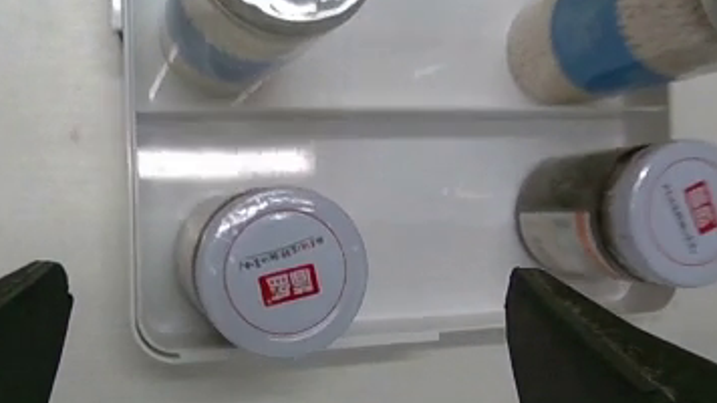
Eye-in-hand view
How far ahead of your fingertips is the tray near (129, 7), counting only the way the gripper faces?
187 mm
Test item: indicate whether the tray near (129, 7) is located left or right of the gripper.
Left
